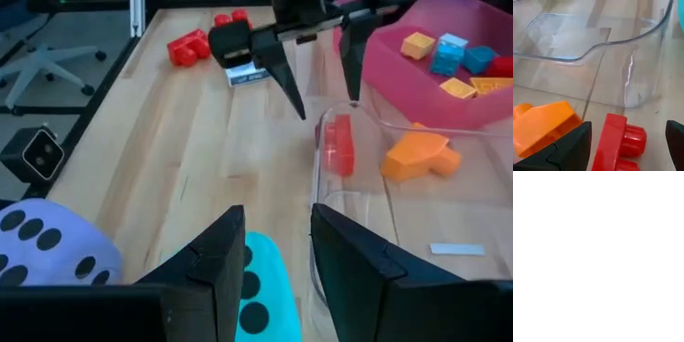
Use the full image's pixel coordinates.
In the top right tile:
sideways offset of the red brick at (615, 152) from fingertips (centimeters; use signs: + is right) ... -1
the red brick at (615, 152) depth (from camera) (centimeters) ... 14
the red brick at (615, 152) vertical offset from gripper line, tool frame (centimeters; count down as positive) ... +3
